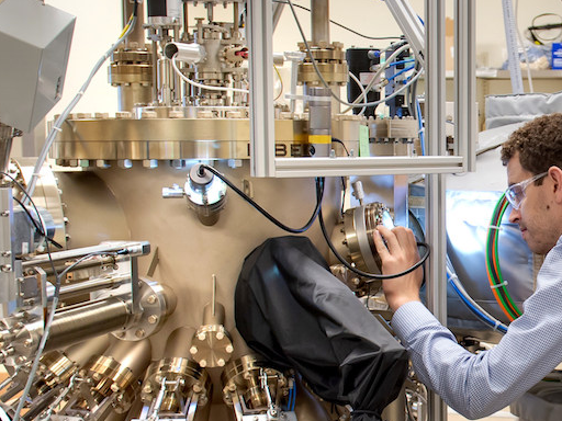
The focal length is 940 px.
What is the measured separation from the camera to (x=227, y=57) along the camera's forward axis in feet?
6.22

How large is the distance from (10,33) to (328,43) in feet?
2.93

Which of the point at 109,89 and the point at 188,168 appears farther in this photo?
the point at 109,89

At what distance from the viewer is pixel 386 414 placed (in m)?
1.77

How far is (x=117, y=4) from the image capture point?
179 inches

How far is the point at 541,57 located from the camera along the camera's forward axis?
4.89 meters

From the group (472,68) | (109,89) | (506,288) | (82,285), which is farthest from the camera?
(109,89)

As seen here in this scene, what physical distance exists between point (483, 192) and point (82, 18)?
2609 millimetres

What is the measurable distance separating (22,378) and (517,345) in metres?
0.87

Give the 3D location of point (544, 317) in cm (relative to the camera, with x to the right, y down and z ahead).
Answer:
(45, 18, 156)

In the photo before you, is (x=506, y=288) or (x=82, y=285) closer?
(x=82, y=285)

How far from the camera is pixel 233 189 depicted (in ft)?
5.34

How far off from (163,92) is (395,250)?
2.07 ft

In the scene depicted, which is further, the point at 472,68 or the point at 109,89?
the point at 109,89

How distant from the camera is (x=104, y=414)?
1.67 meters

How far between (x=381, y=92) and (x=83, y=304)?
55.3 inches

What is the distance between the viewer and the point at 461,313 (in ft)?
7.28

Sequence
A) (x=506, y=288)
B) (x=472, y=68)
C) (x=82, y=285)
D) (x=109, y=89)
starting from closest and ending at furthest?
1. (x=82, y=285)
2. (x=472, y=68)
3. (x=506, y=288)
4. (x=109, y=89)

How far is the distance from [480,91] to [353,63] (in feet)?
7.65

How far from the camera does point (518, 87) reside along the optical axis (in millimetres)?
2679

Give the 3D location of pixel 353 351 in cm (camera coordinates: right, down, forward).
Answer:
(12, 23, 153)

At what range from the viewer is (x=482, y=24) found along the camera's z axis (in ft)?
18.6

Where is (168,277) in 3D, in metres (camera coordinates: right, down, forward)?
(-0.21, 0.12, 1.73)
